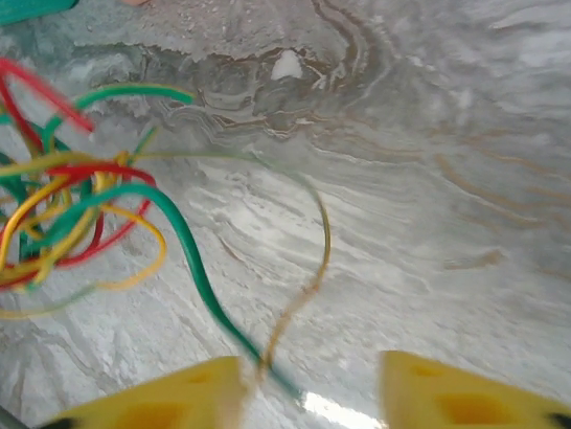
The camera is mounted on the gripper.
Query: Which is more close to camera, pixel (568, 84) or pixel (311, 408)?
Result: Pixel (568, 84)
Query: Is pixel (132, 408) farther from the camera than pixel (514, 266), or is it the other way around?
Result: Pixel (514, 266)
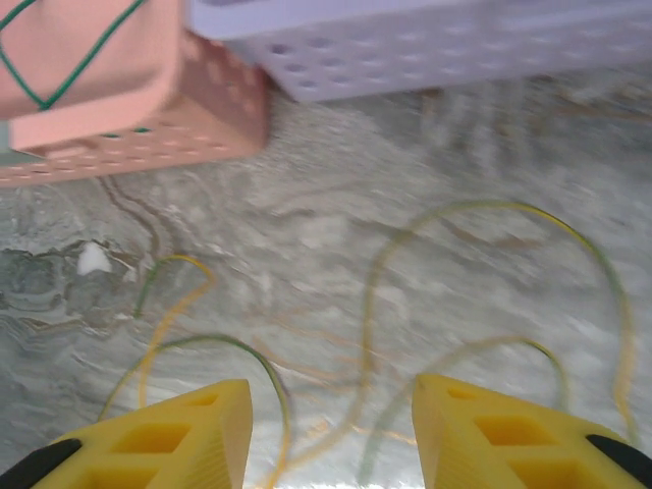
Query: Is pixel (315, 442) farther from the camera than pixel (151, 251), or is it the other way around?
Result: Pixel (151, 251)
